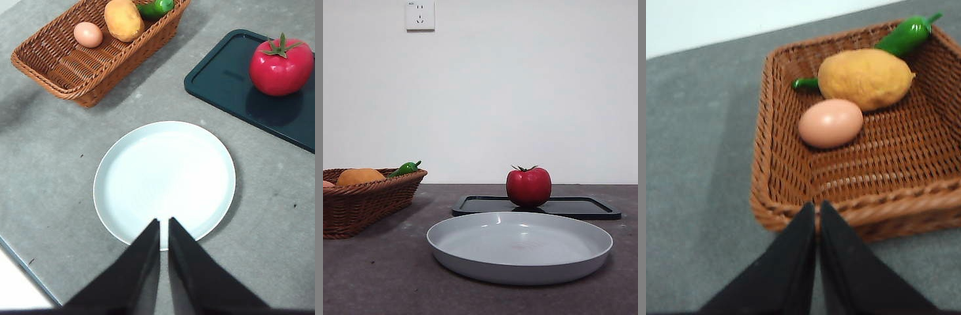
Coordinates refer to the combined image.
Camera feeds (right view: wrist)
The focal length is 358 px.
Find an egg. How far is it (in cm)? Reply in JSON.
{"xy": [830, 123], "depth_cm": 30.8}
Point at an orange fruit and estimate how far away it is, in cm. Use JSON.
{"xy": [866, 78], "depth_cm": 33.5}
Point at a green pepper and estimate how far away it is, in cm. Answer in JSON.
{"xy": [906, 33], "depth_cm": 38.0}
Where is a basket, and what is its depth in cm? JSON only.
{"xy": [788, 165], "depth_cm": 27.9}
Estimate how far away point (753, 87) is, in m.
0.50
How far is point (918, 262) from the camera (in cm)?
23.1
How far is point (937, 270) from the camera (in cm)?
22.5
